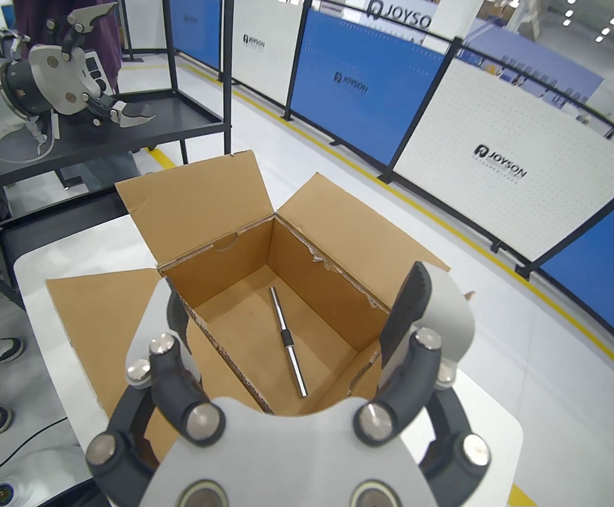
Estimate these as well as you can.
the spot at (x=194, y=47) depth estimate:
283 cm
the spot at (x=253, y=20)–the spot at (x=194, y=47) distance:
103 cm
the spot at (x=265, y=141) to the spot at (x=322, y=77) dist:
88 cm
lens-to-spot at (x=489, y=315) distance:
146 cm
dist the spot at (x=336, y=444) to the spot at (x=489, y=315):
191 cm
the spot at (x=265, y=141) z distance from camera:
223 cm
